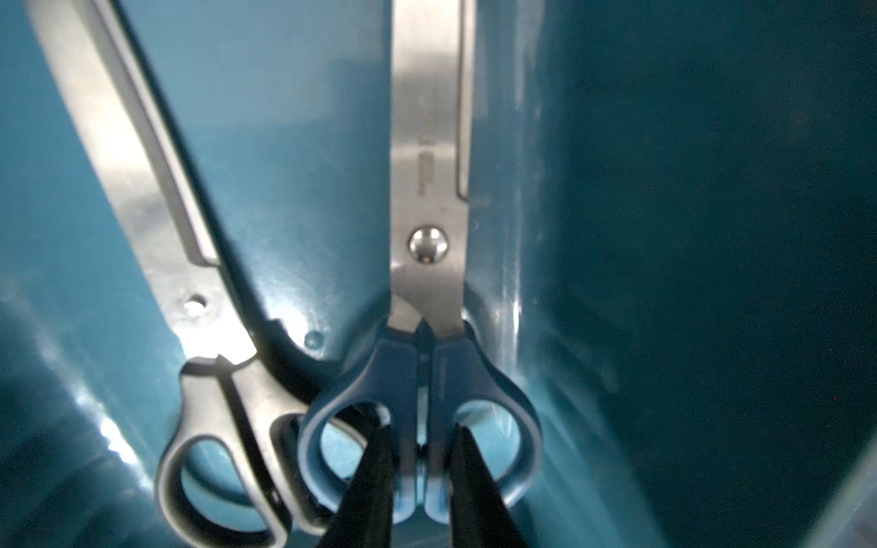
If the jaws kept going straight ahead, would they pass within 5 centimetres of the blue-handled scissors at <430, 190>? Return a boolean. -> False
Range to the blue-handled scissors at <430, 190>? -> 7.5 centimetres
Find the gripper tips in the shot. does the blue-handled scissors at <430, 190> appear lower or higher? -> Higher
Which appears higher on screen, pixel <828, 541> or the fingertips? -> The fingertips
